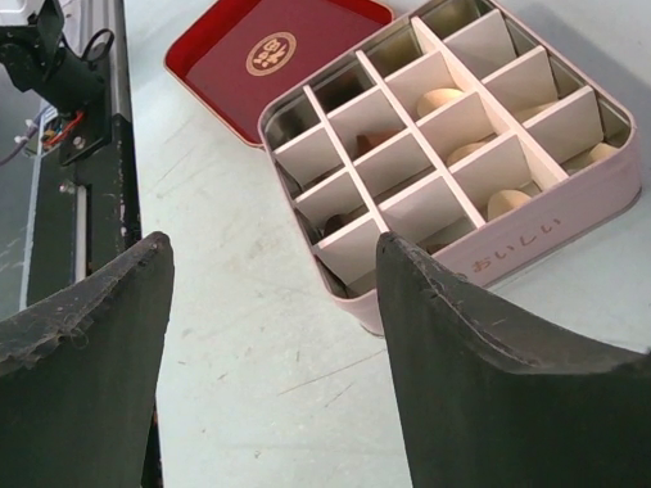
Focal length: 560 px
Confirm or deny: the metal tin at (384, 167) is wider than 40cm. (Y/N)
N
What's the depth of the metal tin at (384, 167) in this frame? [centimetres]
35.2cm
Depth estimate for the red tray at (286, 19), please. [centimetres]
56.3cm
